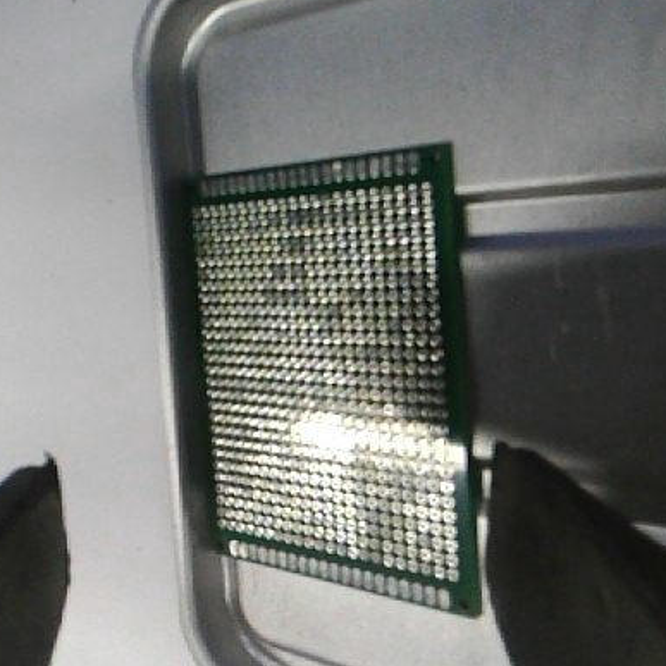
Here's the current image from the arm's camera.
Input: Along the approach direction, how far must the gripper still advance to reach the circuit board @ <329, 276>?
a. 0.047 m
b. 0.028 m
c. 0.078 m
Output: a
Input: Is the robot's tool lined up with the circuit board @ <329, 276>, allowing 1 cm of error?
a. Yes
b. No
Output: b
